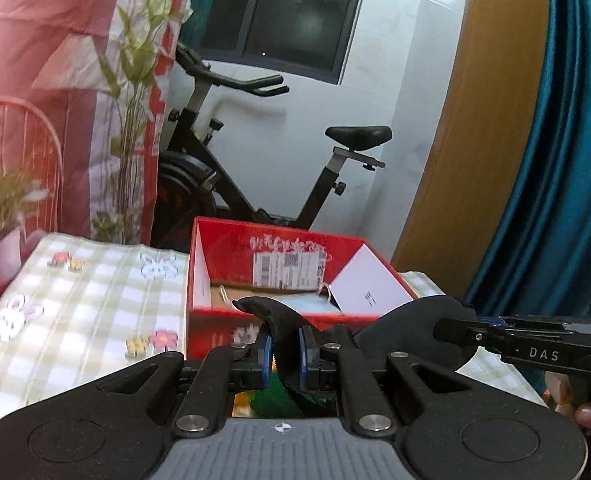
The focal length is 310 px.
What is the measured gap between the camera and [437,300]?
8.80 inches

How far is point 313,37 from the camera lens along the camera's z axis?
4.222 ft

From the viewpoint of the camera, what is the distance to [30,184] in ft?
1.410

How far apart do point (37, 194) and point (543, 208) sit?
1.308 meters

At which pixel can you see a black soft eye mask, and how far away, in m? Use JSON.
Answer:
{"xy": [409, 326], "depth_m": 0.211}

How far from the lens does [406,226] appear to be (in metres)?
0.923

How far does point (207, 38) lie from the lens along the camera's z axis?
4.270ft

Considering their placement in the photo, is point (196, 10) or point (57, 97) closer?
point (57, 97)

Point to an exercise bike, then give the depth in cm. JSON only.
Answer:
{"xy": [223, 177], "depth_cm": 116.8}

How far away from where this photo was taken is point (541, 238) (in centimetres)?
72.1

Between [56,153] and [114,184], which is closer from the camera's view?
[56,153]

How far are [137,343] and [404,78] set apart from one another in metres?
1.418

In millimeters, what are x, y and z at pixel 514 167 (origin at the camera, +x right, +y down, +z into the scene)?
(684, -238, 771)

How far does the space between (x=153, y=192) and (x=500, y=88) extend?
3.984 feet

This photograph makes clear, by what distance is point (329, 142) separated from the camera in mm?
1376

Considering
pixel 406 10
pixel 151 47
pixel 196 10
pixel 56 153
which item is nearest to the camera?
pixel 56 153

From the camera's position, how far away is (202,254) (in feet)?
1.562

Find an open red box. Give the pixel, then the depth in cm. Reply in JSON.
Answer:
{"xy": [206, 334], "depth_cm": 29.2}

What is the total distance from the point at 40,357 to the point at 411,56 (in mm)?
1567

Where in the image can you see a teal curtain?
(558, 165)

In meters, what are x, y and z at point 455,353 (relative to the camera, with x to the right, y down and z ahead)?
(0.127, 0.087, 0.208)
